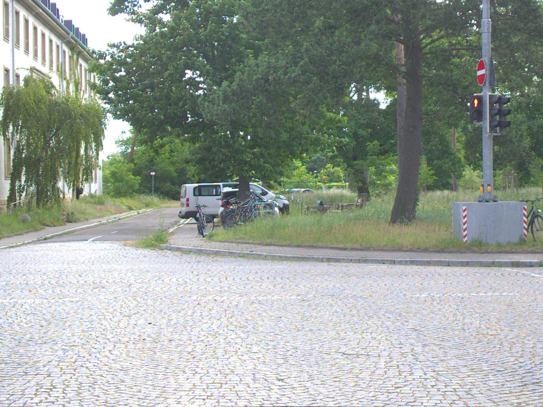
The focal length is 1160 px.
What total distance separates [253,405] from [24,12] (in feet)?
183

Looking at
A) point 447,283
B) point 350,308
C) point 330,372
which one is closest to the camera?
point 330,372

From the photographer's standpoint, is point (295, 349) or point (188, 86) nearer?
point (295, 349)

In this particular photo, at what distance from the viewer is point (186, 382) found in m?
9.12

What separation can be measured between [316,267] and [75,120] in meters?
35.0

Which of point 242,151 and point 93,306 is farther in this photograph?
point 242,151

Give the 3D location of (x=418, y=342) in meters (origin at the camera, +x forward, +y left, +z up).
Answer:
(11.52, -1.46, -1.37)

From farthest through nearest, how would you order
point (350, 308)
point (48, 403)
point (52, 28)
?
point (52, 28), point (350, 308), point (48, 403)

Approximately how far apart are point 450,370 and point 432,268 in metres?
12.3

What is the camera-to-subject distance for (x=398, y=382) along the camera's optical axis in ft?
29.8

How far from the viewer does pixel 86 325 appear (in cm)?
1301

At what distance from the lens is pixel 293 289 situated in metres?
17.1

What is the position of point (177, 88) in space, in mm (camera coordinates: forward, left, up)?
(48894, 3952, 4787)

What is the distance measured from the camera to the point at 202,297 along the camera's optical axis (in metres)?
16.1

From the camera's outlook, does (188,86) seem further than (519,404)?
Yes

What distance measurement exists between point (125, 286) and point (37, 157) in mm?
39393

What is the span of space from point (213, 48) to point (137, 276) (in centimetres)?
2483

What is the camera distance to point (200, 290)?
56.3ft

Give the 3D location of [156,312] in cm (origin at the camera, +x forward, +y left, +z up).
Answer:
(1423, 140, -132)

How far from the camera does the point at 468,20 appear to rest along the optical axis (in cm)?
3144

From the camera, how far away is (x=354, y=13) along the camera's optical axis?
95.4 ft

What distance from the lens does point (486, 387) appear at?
8885 millimetres

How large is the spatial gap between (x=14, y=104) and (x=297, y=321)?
4435 cm
